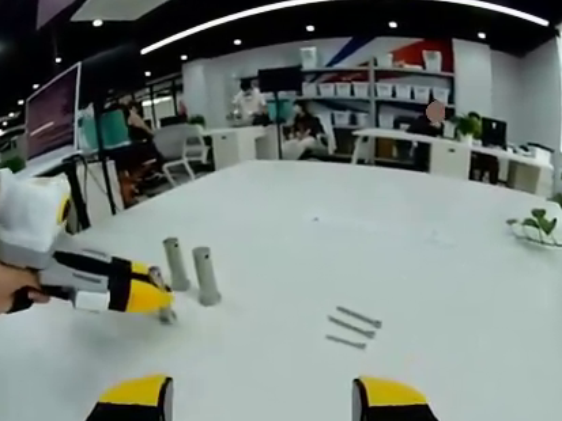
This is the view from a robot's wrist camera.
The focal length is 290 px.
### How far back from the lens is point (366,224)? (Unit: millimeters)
~511 mm

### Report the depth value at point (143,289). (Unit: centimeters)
~23.1 cm

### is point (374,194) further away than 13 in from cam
yes

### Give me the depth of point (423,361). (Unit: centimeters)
~21.0 cm

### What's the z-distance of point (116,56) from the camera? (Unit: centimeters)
~151.7 cm

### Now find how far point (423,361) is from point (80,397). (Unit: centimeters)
~30.9 cm

